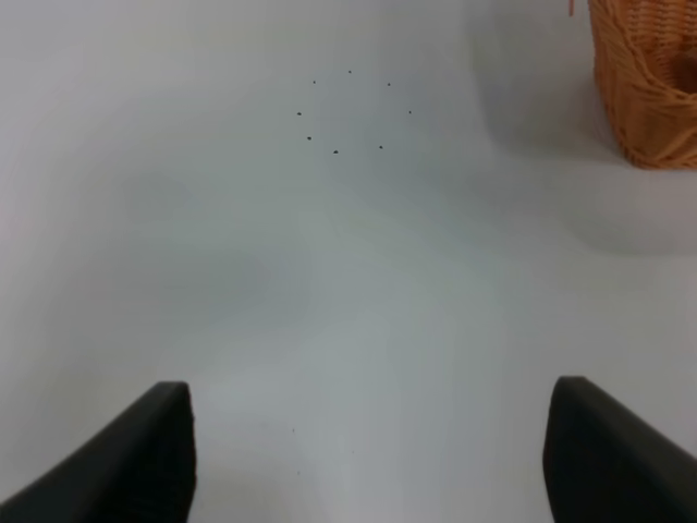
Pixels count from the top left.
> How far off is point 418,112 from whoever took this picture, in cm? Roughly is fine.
The range from the camera to point 418,112 is 51 centimetres.
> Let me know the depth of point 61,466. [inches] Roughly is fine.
The range from the camera to point 61,466 is 4 inches.
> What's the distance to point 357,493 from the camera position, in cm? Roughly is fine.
Point 357,493 has a depth from the camera of 36 centimetres.
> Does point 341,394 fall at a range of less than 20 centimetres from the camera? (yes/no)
no
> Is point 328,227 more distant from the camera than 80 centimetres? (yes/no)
no
